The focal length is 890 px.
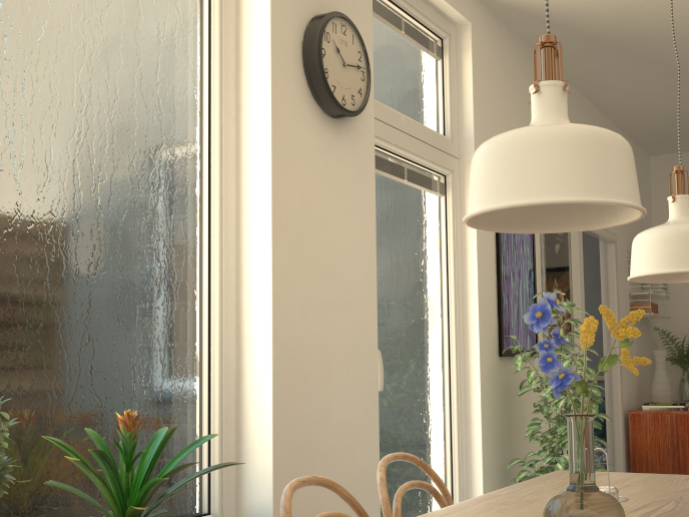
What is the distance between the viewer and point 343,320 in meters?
3.18

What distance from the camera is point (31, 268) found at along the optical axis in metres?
2.27

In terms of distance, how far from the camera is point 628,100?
6.15 meters

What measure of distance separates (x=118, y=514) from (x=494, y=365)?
8.27 ft

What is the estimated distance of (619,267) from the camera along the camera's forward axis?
658 cm

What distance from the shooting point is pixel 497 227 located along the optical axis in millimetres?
1208

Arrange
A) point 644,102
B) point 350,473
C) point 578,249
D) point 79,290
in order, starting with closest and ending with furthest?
point 79,290 < point 350,473 < point 578,249 < point 644,102

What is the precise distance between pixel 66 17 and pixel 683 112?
515 cm

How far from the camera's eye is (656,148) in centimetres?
748

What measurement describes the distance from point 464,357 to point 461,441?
1.32 feet

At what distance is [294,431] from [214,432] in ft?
0.85

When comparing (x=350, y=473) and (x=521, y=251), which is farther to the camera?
(x=521, y=251)

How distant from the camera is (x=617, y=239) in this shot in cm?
658

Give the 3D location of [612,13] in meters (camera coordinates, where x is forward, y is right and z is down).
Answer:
(4.66, 1.41, -1.29)

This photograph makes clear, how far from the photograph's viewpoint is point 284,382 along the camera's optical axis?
284 cm

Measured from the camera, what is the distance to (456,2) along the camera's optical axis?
427 centimetres

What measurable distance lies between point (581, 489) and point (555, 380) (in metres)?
0.16

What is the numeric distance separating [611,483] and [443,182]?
2.37 metres

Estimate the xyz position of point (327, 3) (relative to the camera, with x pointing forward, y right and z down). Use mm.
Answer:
(3255, -57, -919)

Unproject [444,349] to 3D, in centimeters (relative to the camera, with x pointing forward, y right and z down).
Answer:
(414, 47, 43)

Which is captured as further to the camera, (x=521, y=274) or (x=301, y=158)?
(x=521, y=274)

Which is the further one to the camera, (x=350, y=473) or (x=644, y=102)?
(x=644, y=102)

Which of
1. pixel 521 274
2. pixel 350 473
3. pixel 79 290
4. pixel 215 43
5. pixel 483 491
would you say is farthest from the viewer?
pixel 521 274
